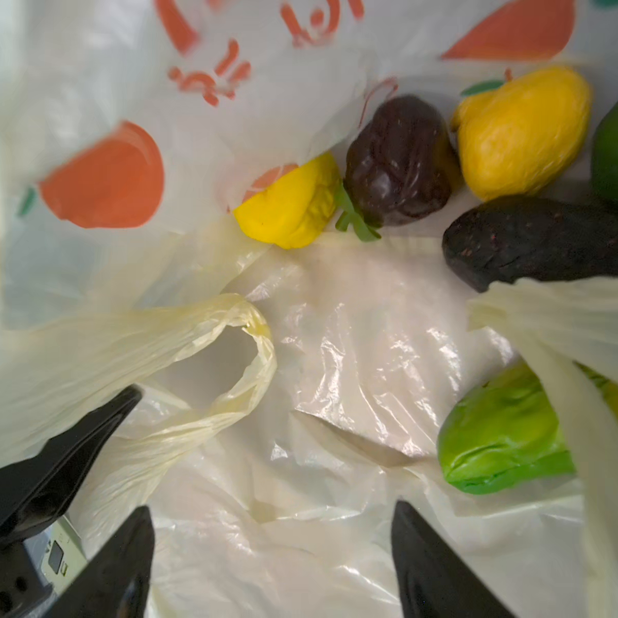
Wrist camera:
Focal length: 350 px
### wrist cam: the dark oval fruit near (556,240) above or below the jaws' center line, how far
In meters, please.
0.050m up

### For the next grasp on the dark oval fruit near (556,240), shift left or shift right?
right

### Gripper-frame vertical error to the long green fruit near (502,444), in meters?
0.022m down

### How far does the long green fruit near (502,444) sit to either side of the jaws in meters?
0.101m right

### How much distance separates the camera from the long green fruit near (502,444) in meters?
0.147m

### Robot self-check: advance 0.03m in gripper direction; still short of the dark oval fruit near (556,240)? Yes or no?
yes

